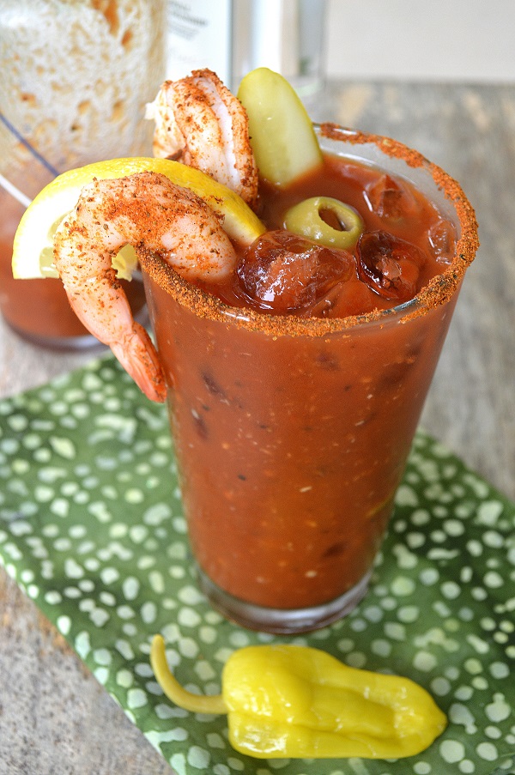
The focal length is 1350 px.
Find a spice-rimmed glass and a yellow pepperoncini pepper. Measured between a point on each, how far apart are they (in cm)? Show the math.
Spice-rimmed glass: at (300, 423), depth ≈ 37.0 cm
Yellow pepperoncini pepper: at (310, 705), depth ≈ 39.4 cm
Offset across the image ≈ 8.3 cm
Depth offset = 39.4 - 37.0 = 2.4 cm
Total distance = √(offset across the image² + depth offset²) = √(8.3² + 2.4²) = 8.6 cm
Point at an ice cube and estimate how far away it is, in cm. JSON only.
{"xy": [291, 270], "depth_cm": 34.9}
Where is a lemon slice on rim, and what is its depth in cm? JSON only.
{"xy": [69, 196], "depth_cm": 36.4}
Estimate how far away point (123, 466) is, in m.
0.481
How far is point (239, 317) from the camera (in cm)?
34.4
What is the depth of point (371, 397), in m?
0.370
